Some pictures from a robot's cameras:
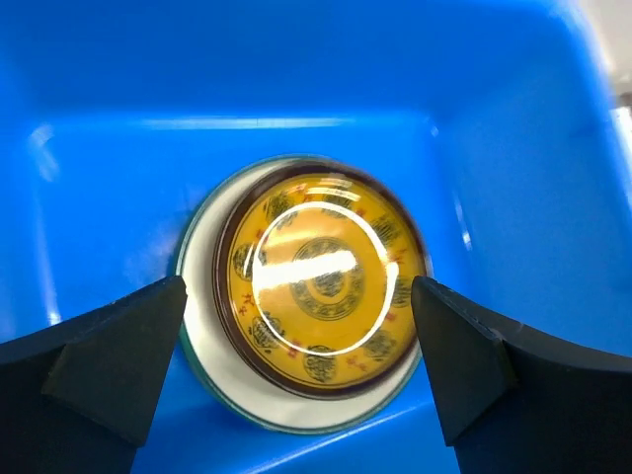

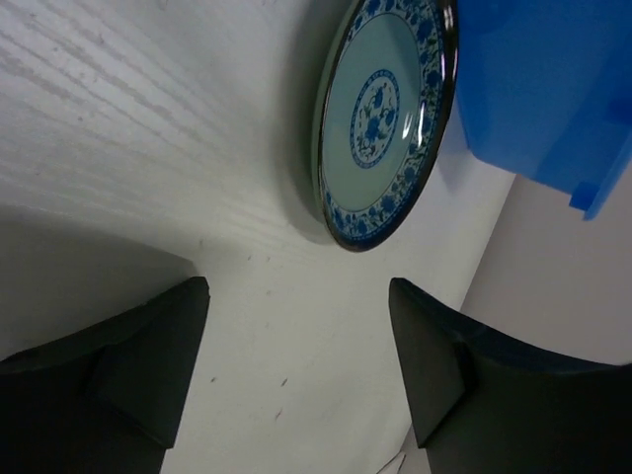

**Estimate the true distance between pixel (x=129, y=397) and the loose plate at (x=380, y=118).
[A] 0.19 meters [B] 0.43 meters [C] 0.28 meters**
[A] 0.19 meters

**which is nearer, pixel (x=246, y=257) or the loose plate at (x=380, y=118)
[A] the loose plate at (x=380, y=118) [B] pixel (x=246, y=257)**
[B] pixel (x=246, y=257)

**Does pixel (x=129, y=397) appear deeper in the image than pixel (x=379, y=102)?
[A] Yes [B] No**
[B] No

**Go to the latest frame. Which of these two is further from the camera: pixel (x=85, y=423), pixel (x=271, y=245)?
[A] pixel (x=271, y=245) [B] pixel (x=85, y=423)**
[A] pixel (x=271, y=245)

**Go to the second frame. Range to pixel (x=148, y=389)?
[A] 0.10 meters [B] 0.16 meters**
[A] 0.10 meters

